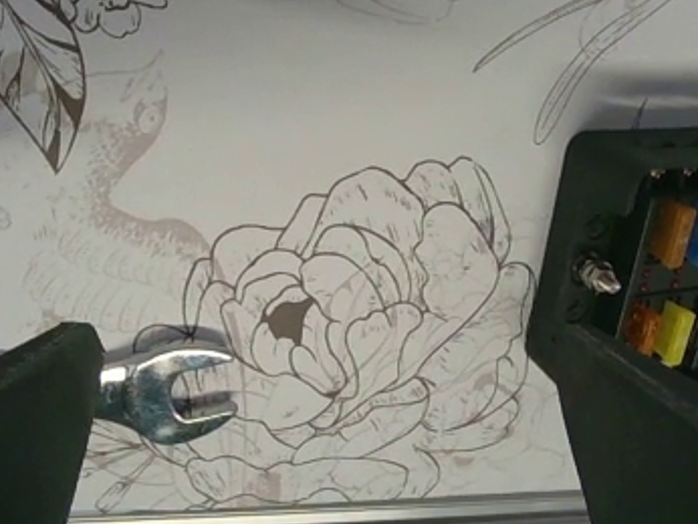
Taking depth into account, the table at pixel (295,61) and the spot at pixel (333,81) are 0.5 in apart.
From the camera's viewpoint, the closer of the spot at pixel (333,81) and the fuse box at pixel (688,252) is the spot at pixel (333,81).
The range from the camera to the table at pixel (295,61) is 8.0 in.
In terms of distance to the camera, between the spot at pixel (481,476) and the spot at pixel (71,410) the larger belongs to the spot at pixel (481,476).
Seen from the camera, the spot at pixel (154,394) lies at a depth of 8.8 in.
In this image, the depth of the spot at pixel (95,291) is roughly 8.3 in.
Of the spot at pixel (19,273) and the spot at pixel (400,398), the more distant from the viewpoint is the spot at pixel (400,398).
